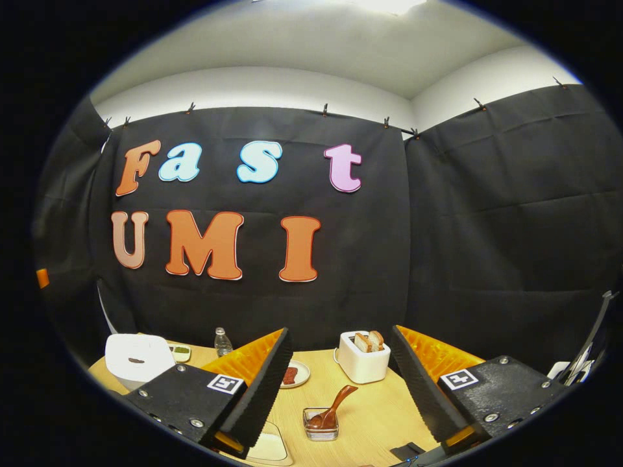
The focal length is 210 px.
Relative to the camera, the spot at pixel (439, 291) sits at a depth of seventy-eight centimetres.
Between the spot at pixel (348, 109) and the spot at pixel (429, 131), the one that comes first in depth is the spot at pixel (429, 131).
The estimated depth of the spot at pixel (387, 249) from the camera is ninety-six centimetres.
Looking through the camera, the spot at pixel (441, 198) is about eighty-six centimetres away.
Between the spot at pixel (259, 224) and the spot at pixel (403, 176), the one that lies farther from the camera is the spot at pixel (403, 176).
